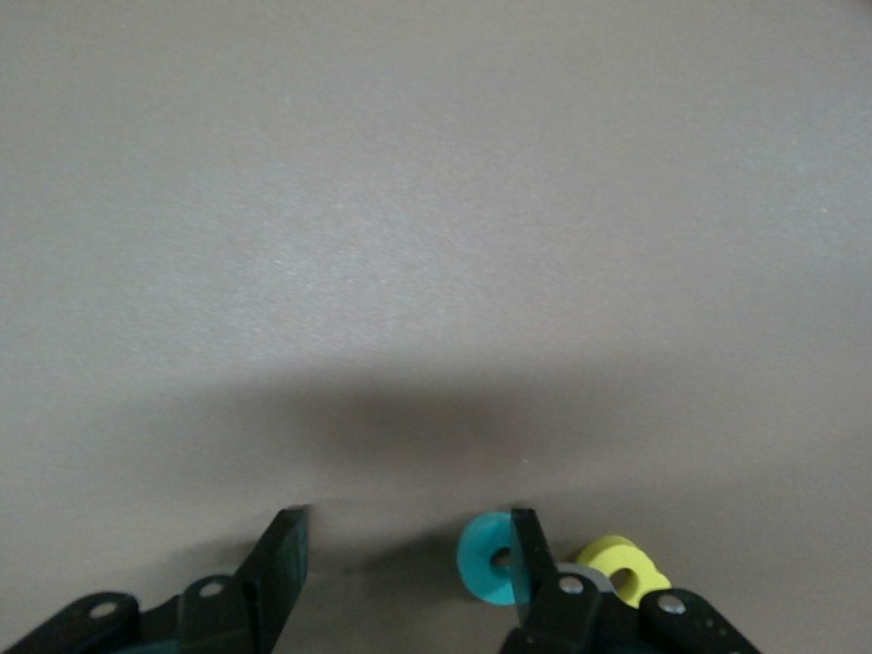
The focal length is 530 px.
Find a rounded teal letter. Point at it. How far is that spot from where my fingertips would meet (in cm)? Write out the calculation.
Where the fingertips would meet: pixel (407, 532), depth: about 16.4 cm
Rounded teal letter: pixel (487, 557), depth: about 15.5 cm
Ahead = object depth - fingertip depth = 15.5 - 16.4 = -0.9 cm
Right of the fingertips: about 2.4 cm
Down from the fingertips: about 0.4 cm
Straight-line distance = sqrt(ahead^2 + right^2 + down^2) = sqrt((-0.9)^2 + 2.4^2 + 0.4^2) = 2.6 cm
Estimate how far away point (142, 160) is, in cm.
15.4
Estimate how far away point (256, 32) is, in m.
0.157
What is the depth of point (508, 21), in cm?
16.5
